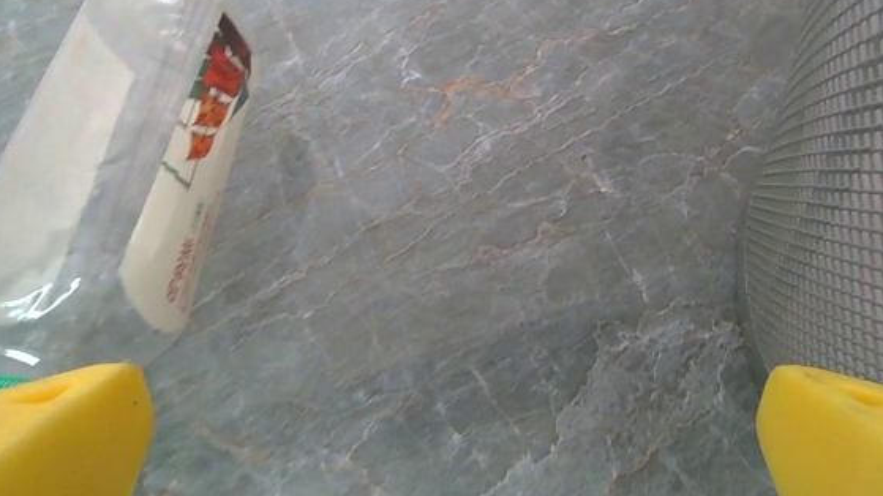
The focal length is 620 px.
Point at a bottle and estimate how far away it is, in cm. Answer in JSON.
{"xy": [73, 263], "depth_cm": 17.4}
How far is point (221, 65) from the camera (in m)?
0.232
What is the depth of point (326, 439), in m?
0.191
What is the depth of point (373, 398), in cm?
19.7
